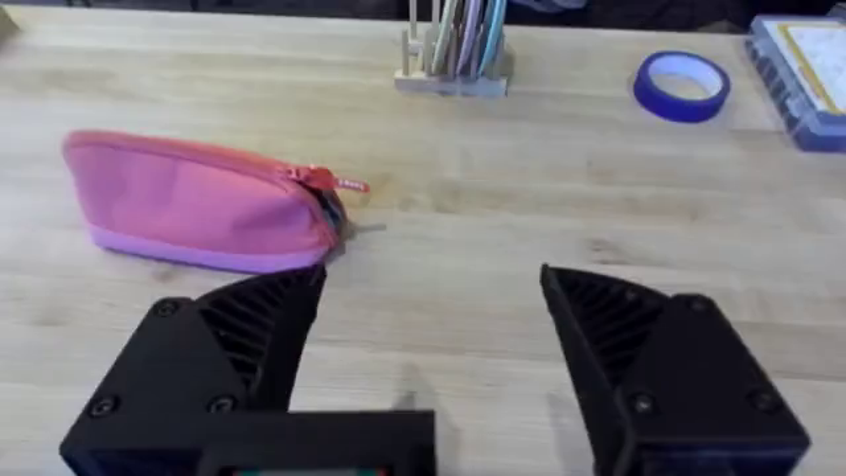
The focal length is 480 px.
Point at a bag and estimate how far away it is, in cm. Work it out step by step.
Location: (198, 205)
Edges: (75, 183), (343, 228)
Apparent span = √((343 - 75)² + (228 - 183)²) = 272 px
Physical span ≈ 22.3 cm
Depth = focal length × physical span / apparent span = 480 × 22.3 / 272 = 39.4 cm
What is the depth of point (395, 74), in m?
0.548
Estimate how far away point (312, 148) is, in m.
0.501
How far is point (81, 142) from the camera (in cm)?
38.1
